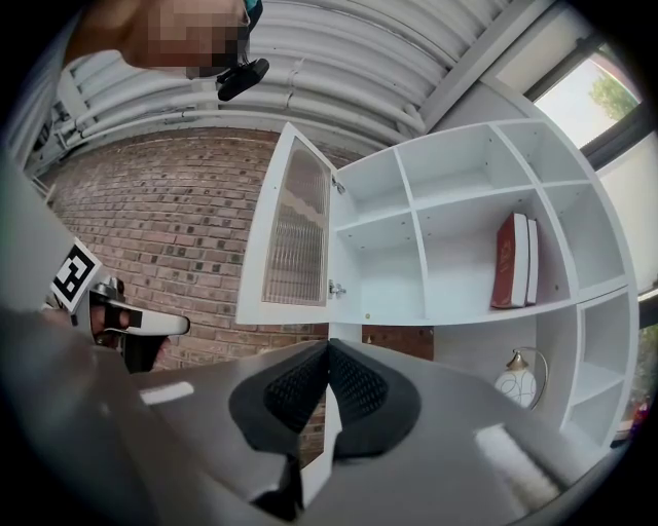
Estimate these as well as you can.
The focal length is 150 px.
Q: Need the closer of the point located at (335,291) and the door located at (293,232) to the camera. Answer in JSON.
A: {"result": "door"}
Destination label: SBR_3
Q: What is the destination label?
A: SBR_3
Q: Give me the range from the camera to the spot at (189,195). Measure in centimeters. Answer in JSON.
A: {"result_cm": 66.5}
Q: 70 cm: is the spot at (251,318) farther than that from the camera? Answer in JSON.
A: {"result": false}
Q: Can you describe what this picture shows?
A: A wide-angle view over a gripper shows a white shelving cabinet with an open glass-paned door, a few books and a lamp, beside a brick wall.
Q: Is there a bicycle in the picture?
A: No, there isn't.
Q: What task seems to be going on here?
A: Opening or closing a cabinet door
